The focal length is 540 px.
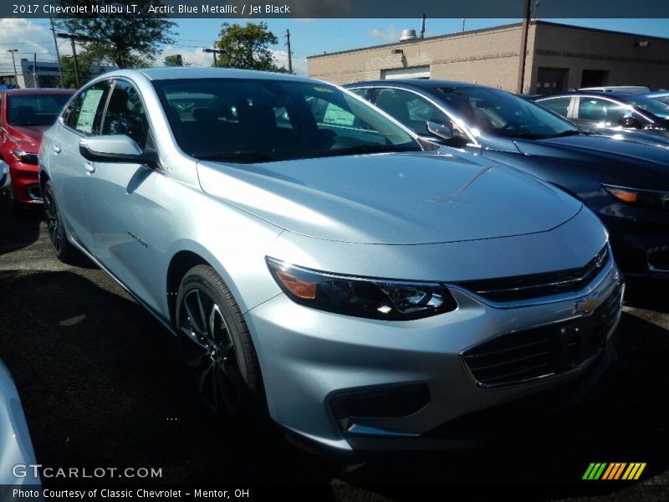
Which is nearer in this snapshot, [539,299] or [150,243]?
[539,299]

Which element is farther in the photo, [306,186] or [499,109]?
[499,109]

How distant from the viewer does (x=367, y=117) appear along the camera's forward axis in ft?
11.1

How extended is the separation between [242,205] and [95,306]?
2.08 m

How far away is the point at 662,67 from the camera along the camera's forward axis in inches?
1355

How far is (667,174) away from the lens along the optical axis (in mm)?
3461

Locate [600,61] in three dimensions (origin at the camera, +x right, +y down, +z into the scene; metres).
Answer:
(15.42, -10.96, 31.03)

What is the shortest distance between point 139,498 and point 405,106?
13.1 feet

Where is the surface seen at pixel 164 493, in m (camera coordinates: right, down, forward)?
(-0.63, 0.90, 1.99)

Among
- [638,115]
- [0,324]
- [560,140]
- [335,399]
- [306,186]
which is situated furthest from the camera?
[638,115]

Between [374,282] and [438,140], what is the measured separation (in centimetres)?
294

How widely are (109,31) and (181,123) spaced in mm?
26438

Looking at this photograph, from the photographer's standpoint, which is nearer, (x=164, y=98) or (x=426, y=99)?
(x=164, y=98)

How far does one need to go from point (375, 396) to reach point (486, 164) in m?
1.59

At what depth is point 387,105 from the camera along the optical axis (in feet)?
17.0

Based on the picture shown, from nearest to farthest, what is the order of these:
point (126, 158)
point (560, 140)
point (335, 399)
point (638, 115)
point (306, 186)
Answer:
point (335, 399) < point (306, 186) < point (126, 158) < point (560, 140) < point (638, 115)

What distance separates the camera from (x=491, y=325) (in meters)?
1.70

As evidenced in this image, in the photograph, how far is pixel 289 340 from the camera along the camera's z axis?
1.75 metres

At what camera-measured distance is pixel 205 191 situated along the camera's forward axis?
2.29 meters

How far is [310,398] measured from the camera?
1758mm

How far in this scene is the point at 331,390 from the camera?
5.65 feet

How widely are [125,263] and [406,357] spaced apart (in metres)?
1.92

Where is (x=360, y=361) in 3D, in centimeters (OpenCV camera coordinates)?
(8, 35, 169)
